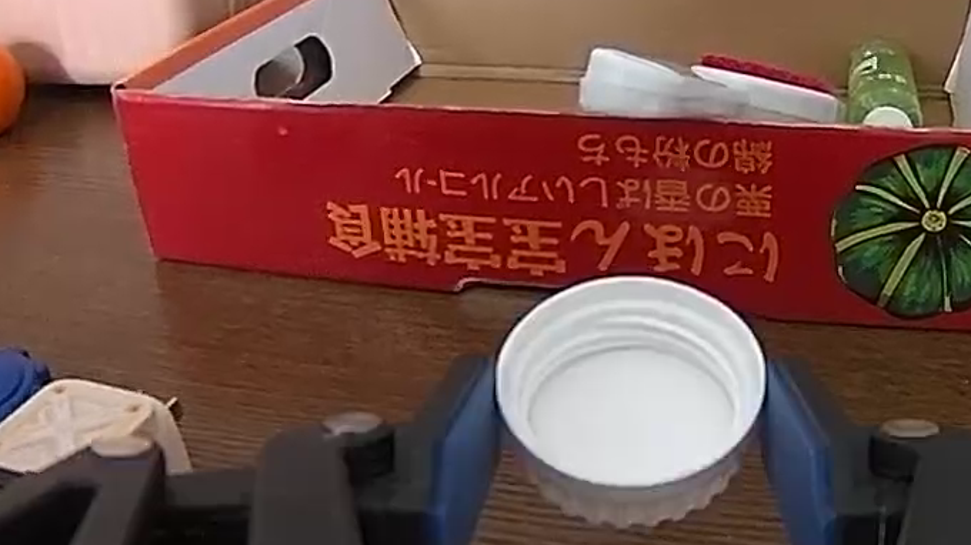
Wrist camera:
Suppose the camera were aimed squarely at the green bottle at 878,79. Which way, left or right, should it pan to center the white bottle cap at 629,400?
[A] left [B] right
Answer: [A]
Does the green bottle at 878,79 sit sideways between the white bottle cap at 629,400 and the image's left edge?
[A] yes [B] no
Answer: [B]
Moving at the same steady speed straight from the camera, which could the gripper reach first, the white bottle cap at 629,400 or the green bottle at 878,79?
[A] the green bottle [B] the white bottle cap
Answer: [B]
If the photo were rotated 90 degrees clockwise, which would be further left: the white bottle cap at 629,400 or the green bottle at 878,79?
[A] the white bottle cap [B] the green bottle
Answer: [A]
